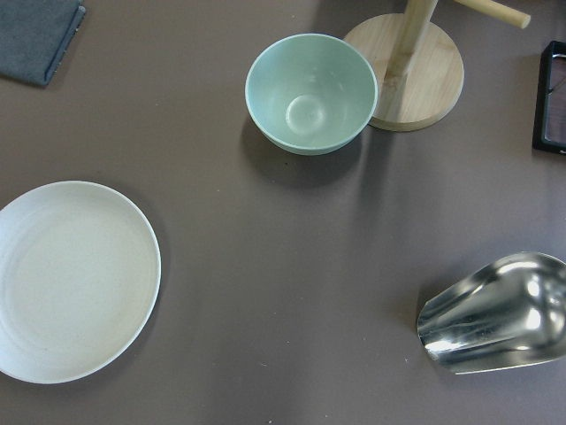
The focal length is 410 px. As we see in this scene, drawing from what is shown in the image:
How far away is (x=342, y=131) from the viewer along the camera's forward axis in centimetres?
43.7

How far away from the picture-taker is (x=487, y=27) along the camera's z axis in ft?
1.619

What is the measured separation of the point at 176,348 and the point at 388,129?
323mm

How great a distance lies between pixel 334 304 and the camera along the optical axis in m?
0.409

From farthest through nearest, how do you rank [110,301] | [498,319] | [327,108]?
[327,108] > [110,301] > [498,319]

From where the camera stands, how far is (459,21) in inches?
19.55

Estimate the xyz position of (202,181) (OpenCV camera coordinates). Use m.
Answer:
(-0.090, -0.032, 0.450)

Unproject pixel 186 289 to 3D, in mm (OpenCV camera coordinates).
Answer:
(-100, 81, 419)

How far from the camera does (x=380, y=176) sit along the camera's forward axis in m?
0.445

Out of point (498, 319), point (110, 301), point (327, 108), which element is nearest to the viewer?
point (498, 319)

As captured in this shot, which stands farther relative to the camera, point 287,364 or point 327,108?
point 327,108

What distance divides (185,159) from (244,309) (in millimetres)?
178

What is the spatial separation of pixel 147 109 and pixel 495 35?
1.390 ft

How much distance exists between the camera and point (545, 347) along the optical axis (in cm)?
36.6

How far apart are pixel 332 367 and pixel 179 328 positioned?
0.155 meters

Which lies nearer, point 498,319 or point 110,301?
point 498,319

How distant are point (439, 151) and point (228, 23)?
0.976 feet

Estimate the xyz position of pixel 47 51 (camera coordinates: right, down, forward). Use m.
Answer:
(-0.285, -0.192, 0.491)

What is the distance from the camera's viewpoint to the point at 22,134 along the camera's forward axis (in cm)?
47.4

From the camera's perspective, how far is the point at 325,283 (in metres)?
0.415

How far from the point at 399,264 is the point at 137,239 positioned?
10.77 inches

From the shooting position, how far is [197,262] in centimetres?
42.6
